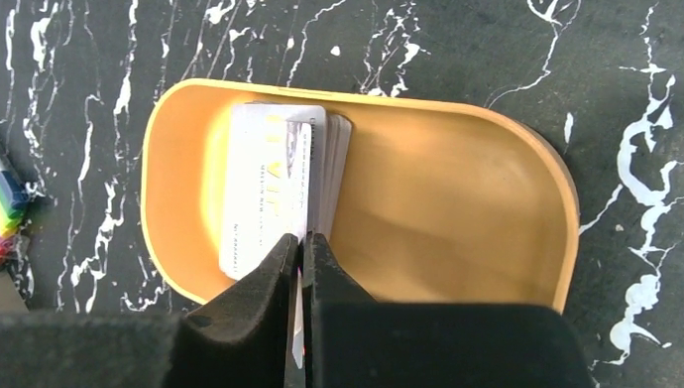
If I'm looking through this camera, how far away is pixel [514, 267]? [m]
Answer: 0.163 meters
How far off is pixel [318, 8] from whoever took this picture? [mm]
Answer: 199 millimeters
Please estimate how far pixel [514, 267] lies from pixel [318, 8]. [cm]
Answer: 14.1 centimeters
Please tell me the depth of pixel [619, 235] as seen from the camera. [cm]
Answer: 14.9 centimeters
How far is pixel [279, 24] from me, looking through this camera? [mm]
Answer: 211 millimeters
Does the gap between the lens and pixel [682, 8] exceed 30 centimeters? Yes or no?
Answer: no
